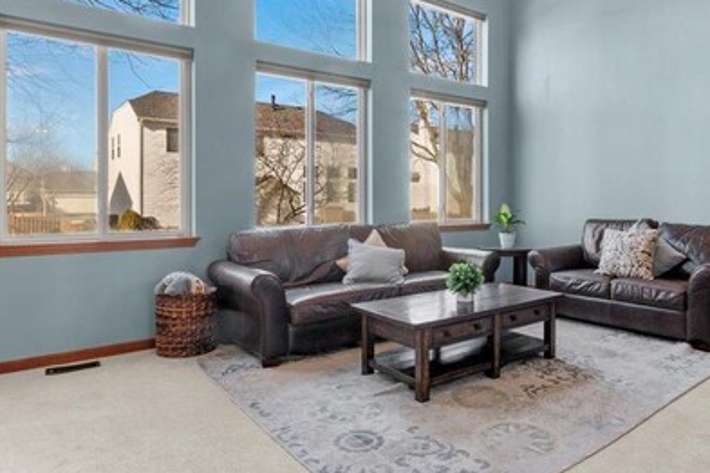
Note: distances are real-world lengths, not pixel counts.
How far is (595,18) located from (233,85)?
380cm

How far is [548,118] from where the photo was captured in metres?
6.13

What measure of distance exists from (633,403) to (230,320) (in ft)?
9.36

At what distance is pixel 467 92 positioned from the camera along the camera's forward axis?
6.28 m

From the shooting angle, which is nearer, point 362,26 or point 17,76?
point 17,76

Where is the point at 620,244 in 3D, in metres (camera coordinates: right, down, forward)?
(2.34, 0.07, 4.65)

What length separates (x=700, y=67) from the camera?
4.68 m

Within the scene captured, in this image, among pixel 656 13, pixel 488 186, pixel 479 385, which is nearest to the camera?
pixel 479 385

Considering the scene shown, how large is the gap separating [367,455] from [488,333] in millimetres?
1181

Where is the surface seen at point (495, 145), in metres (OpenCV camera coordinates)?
(1.73, -1.12, 6.56)

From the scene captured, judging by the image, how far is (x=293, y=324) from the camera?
3.89 metres

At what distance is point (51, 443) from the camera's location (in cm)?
287

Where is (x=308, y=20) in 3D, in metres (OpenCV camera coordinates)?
(-0.43, -2.07, 5.27)

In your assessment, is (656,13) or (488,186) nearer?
(656,13)

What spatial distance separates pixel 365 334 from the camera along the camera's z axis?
11.6 ft

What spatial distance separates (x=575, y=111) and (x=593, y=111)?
24 centimetres

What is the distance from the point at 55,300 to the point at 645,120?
5.25 meters

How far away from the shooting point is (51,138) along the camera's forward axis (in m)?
4.22

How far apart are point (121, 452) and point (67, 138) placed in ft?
8.18

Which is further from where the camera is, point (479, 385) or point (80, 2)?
point (80, 2)

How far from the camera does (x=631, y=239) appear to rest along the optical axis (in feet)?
15.1

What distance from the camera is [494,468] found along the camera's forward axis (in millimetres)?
2324

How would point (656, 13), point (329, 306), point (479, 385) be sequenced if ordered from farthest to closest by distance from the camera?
point (656, 13) > point (329, 306) > point (479, 385)
